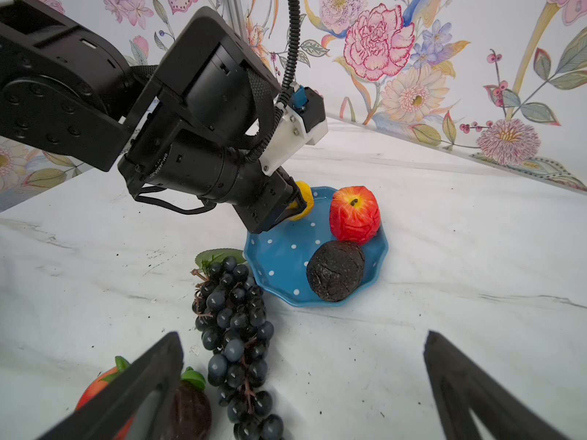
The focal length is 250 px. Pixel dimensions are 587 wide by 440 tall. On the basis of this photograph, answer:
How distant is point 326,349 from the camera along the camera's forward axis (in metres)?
0.27

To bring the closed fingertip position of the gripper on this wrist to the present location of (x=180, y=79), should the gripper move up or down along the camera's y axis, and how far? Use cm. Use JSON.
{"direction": "up", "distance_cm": 13.5}

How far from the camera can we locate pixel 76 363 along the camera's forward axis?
0.970 feet

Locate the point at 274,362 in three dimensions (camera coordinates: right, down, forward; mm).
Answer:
(-20, 143, 271)

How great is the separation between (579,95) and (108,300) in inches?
28.81

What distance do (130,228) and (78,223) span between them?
0.359 ft

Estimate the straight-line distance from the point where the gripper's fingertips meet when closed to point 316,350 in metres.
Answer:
0.20

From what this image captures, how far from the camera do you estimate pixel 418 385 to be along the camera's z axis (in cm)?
24.2

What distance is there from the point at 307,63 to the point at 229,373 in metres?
0.67

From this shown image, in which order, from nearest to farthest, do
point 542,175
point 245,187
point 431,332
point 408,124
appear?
point 431,332 < point 245,187 < point 542,175 < point 408,124

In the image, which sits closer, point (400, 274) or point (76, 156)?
point (76, 156)

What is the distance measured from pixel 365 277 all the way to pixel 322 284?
70mm

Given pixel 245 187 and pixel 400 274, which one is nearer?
pixel 245 187

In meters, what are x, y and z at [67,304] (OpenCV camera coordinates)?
(-0.306, 0.107, 0.349)

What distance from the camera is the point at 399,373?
250mm

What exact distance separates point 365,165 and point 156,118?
0.39 m

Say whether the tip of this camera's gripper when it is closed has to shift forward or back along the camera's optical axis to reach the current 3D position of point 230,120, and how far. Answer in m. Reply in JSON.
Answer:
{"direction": "forward", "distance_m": 0.080}

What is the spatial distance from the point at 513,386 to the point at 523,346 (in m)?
0.04

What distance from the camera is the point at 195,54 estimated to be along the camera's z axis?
0.520 feet

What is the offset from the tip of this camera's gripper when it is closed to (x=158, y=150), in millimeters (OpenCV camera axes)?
(-100, -94, 81)

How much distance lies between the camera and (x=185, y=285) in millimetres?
347

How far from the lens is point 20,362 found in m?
0.30

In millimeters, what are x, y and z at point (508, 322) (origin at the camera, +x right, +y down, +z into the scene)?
(239, 105, 268)

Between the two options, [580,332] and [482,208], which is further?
[482,208]

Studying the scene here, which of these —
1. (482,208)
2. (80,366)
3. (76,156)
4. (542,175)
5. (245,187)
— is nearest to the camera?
(76,156)

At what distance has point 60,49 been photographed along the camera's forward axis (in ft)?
0.47

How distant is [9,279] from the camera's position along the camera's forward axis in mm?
389
